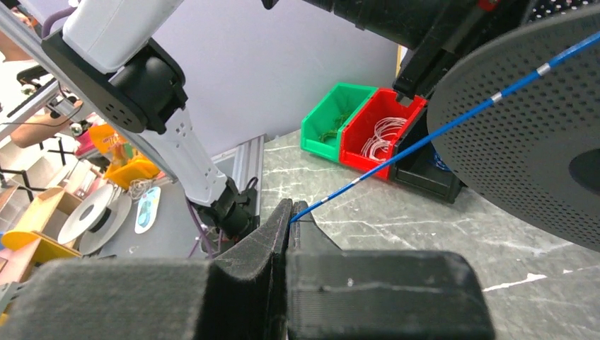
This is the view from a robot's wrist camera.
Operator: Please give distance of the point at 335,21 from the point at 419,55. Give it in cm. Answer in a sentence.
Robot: As the crow flies, the point at 335,21 to the point at 419,55 is 55.8 centimetres.
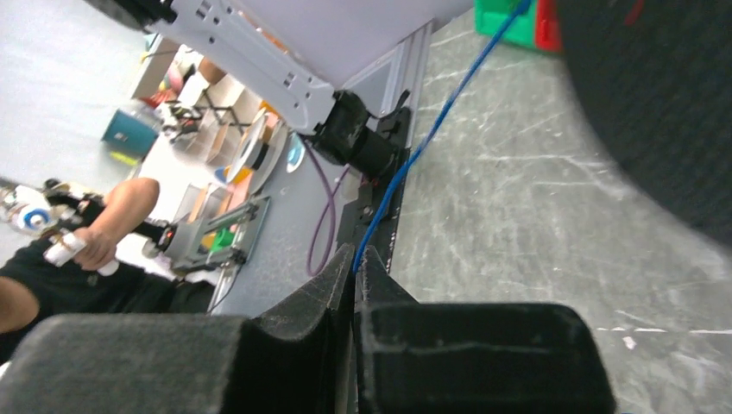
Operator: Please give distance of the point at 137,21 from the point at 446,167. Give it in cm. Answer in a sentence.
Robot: As the crow flies, the point at 137,21 to the point at 446,167 is 35.8 centimetres.
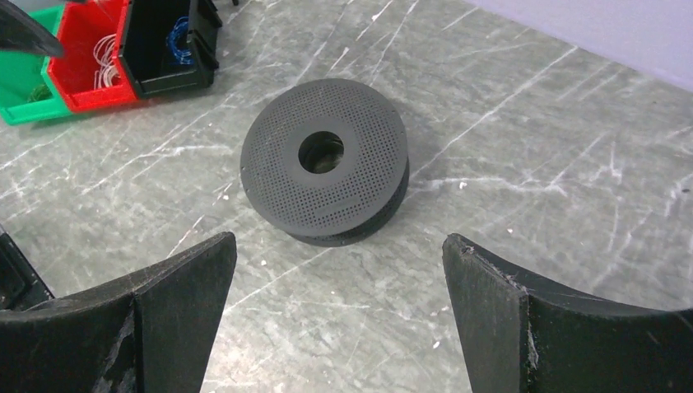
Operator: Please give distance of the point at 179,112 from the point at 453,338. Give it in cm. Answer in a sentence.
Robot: As the crow flies, the point at 179,112 to the point at 453,338 is 51.2 centimetres.
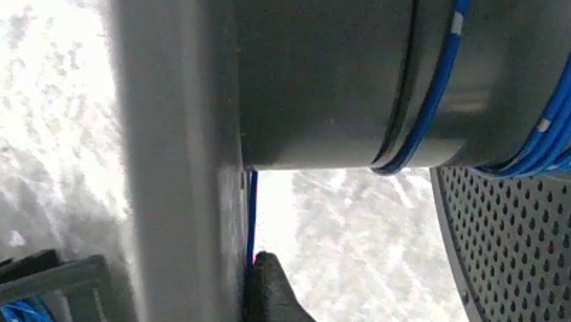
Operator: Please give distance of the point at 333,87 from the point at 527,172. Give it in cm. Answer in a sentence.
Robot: As the crow flies, the point at 333,87 to the point at 527,172 is 4.6 centimetres.
